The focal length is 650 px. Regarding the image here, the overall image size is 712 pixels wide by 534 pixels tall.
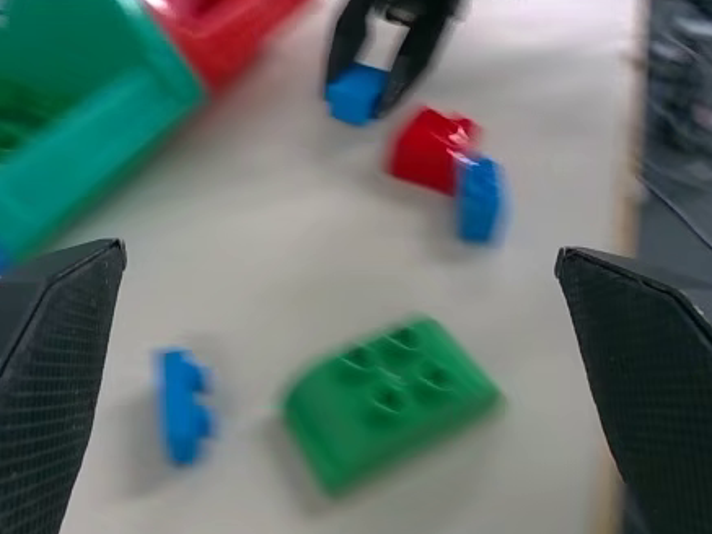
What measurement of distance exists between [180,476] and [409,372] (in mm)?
72

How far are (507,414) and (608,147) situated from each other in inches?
6.46

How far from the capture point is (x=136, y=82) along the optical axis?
0.840 feet

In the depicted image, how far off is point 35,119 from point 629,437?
0.949 ft

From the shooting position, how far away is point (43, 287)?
71 mm

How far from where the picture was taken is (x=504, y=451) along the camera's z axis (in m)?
0.186

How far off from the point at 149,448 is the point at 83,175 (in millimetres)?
109

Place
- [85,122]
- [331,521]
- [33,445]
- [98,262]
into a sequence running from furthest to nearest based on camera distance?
[85,122] > [331,521] > [98,262] > [33,445]

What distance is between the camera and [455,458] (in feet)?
0.604

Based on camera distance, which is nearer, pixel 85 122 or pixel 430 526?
pixel 430 526

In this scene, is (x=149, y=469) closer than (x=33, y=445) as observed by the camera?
No

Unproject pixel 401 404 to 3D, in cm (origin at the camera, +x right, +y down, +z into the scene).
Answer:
(1.2, 3.9, 18.7)

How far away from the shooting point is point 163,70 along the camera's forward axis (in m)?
0.264

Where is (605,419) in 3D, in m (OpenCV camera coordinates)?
(0.034, 0.021, 0.092)

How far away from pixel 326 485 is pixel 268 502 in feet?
0.053

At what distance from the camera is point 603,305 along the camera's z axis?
0.306 ft

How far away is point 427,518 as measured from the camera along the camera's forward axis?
0.562ft

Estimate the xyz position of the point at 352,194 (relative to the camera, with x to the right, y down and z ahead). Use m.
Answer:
(-0.002, -0.031, 0.272)

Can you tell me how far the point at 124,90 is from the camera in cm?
25.1

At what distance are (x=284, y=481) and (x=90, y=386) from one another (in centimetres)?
10.4

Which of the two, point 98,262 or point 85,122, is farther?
point 85,122

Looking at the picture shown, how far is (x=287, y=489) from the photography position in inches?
6.89

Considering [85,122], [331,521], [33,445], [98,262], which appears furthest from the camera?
[85,122]
